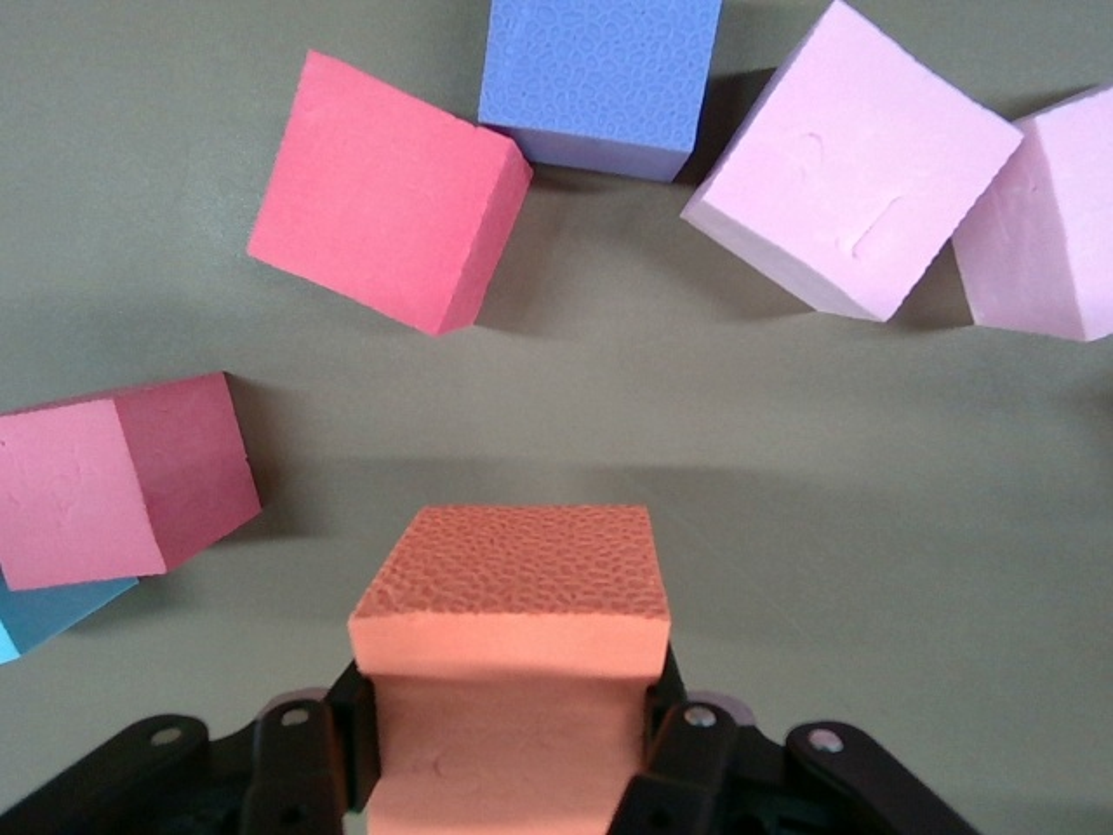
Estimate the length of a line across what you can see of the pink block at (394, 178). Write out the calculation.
Physical size ~ 5.8 cm
Edges: (344, 294), (427, 105)
Size in the image = sqrt((427 - 344)**2 + (294 - 105)**2) = 206 px
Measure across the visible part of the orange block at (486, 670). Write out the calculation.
Physical size ~ 5.8 cm
Edges: (362, 670), (659, 670)
Size in the image = 659 - 362 = 297 px
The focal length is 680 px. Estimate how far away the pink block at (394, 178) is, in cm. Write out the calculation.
Depth = focal length * physical size / size in the image = 680 * 5.8 / 206 = 19.1 cm
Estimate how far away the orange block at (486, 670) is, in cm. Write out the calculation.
Depth = focal length * physical size / size in the image = 680 * 5.8 / 297 = 13.3 cm
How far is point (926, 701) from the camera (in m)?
0.28
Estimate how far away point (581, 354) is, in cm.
25.5
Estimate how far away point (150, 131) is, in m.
0.25
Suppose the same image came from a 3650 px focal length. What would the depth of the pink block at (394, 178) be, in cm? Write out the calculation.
Depth = focal length * physical size / size in the image = 3650 * 5.8 / 206 = 102.8 cm
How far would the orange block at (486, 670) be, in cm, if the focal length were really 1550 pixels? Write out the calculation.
Depth = focal length * physical size / size in the image = 1550 * 5.8 / 297 = 30.3 cm
